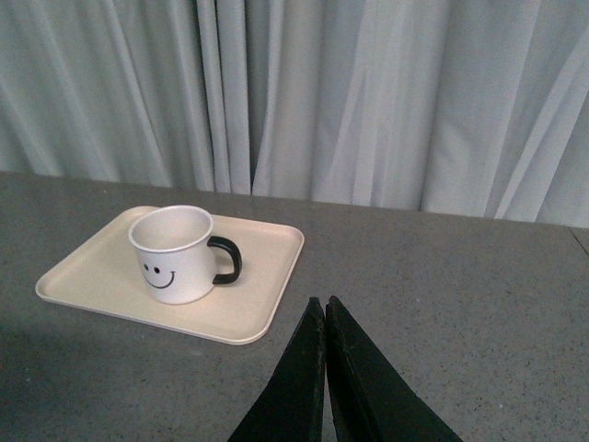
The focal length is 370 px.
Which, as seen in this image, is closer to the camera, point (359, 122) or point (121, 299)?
point (121, 299)

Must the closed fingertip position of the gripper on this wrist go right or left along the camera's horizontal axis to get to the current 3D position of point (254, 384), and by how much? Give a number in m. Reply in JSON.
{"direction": "left", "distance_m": 0.046}

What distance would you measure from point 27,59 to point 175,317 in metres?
0.575

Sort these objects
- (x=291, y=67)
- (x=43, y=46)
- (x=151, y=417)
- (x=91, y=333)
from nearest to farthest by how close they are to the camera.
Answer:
(x=151, y=417) → (x=91, y=333) → (x=291, y=67) → (x=43, y=46)

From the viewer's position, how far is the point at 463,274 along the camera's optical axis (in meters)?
0.482

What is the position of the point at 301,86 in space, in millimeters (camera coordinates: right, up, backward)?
(10, 213, -558)

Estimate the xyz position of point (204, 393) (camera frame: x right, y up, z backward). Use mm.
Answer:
(-84, -157, -339)

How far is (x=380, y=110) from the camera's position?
53.8cm

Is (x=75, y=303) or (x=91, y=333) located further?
(x=75, y=303)

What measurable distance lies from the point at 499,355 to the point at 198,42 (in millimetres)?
572

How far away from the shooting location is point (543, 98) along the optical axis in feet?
1.520

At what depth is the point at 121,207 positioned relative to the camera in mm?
646

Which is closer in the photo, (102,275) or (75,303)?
(75,303)

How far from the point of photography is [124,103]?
643 millimetres

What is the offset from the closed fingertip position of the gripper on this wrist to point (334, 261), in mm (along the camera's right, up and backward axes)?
(47, -28, -409)

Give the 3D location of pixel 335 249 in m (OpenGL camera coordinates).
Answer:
(0.059, -0.034, -0.534)

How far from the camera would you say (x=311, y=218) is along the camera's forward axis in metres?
0.609

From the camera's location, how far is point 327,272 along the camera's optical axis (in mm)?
492

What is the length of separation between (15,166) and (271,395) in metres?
0.950

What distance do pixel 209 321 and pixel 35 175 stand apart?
2.014 ft

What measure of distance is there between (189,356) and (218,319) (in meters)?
0.056

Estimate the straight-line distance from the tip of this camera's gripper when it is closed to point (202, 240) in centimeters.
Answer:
31.5

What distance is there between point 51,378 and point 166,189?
1.378ft

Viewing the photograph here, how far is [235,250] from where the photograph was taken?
1.356 ft

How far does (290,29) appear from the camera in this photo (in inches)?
19.97

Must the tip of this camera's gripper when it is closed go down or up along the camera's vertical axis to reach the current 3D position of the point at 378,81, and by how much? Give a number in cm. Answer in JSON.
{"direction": "up", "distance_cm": 22.3}

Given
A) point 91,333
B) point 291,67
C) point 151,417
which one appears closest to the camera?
point 151,417
